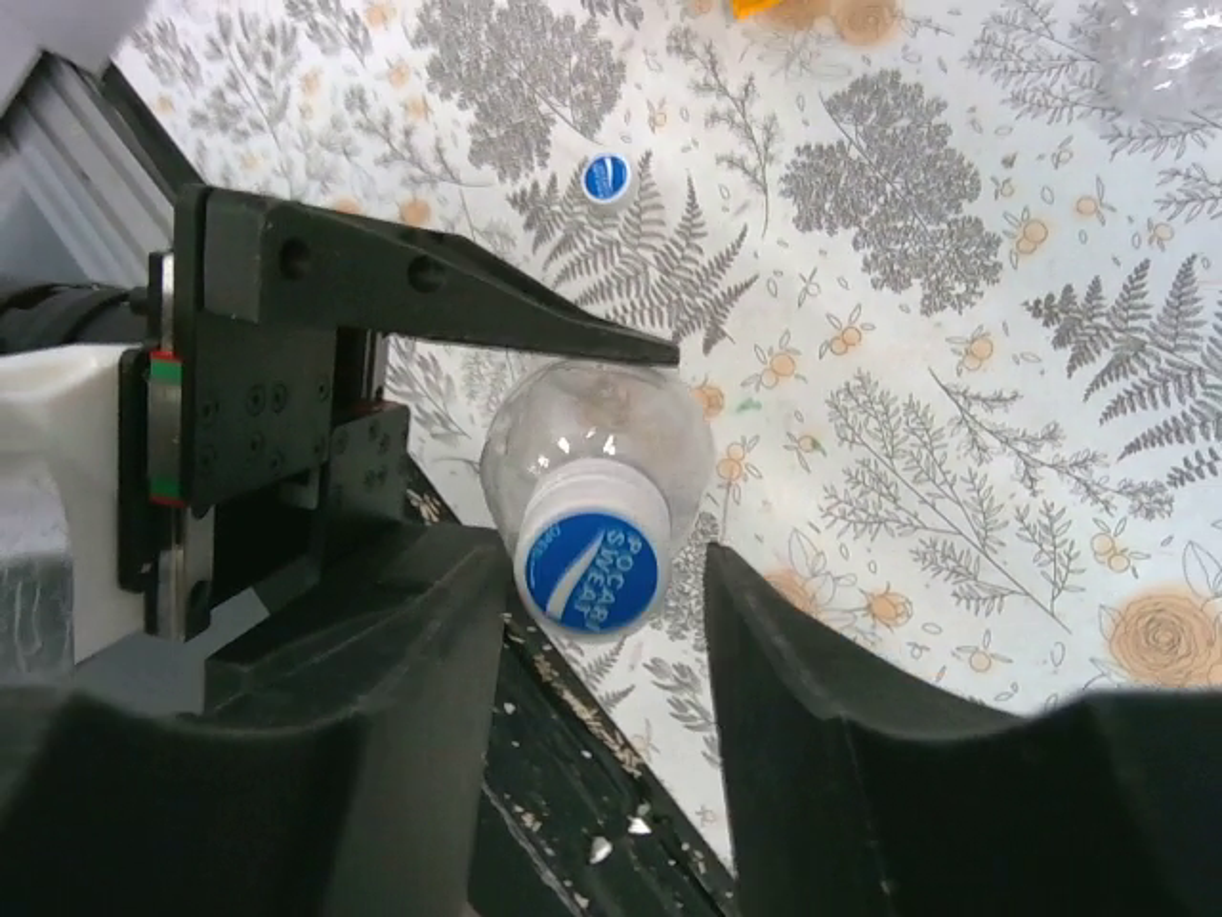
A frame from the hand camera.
Judging by the image, how wide do you think the cap @ 592,564 is?
=> Looks like 2.7 centimetres.
distance from camera to the cap @ 592,564?
=> Approximately 13.9 centimetres.
Report the depth value at the bottle @ 596,463.
=> Estimated at 15.4 centimetres.
